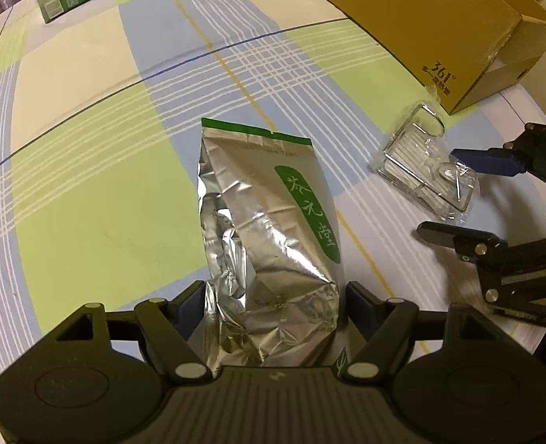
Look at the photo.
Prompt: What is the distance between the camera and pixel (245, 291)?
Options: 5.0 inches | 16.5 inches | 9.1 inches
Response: 5.0 inches

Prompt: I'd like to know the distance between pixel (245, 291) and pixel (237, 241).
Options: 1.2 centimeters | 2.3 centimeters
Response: 2.3 centimeters

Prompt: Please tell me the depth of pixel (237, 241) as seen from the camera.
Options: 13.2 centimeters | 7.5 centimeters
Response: 13.2 centimeters

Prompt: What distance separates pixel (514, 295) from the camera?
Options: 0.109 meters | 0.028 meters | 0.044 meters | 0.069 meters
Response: 0.109 meters

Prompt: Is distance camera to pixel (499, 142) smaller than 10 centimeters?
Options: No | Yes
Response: No

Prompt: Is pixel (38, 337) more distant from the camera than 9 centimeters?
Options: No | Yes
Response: Yes

